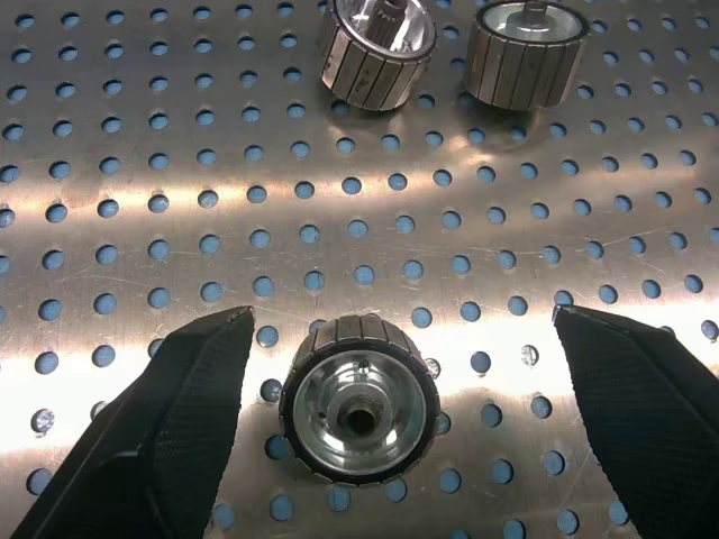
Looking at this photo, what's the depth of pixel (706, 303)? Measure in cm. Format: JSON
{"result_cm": 16.3}
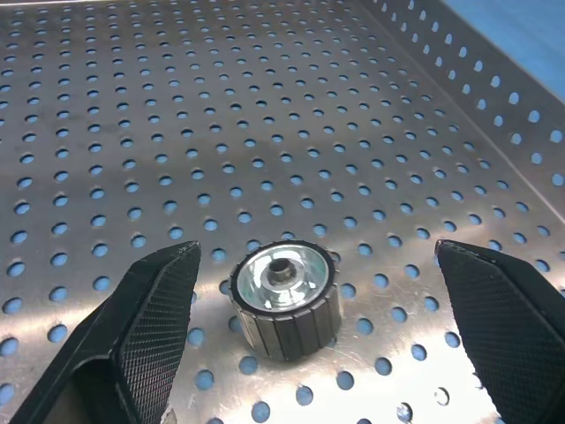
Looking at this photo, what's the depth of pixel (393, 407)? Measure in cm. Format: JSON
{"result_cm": 15.0}
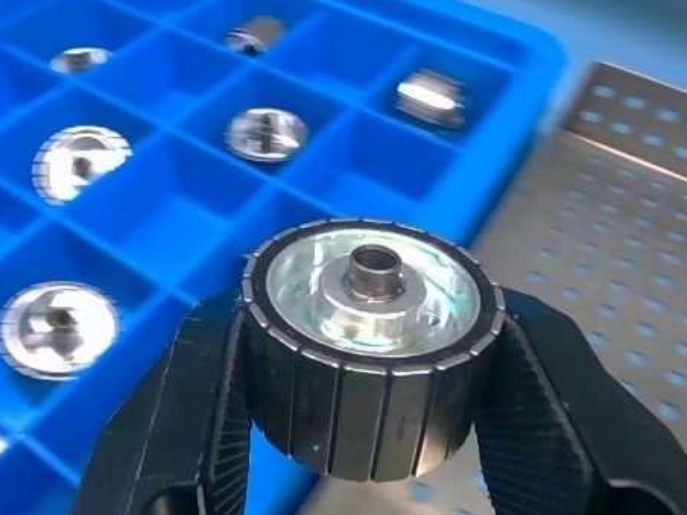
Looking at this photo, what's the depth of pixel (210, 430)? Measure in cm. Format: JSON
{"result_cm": 6.2}
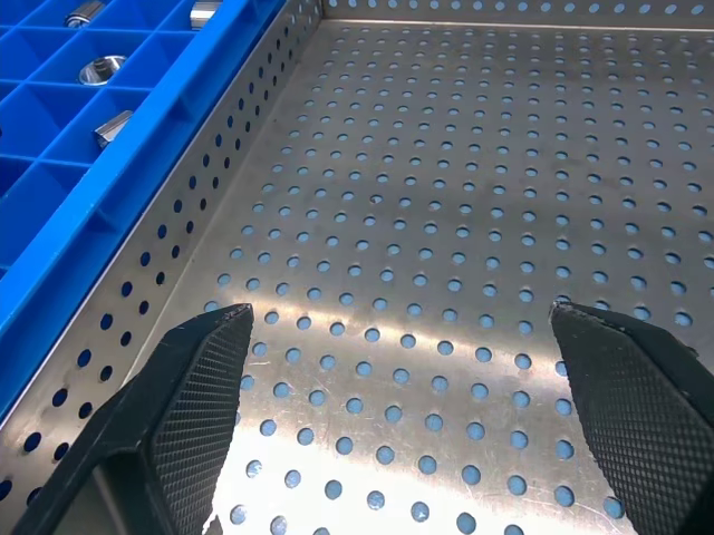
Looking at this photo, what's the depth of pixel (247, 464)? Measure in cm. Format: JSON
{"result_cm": 17.7}
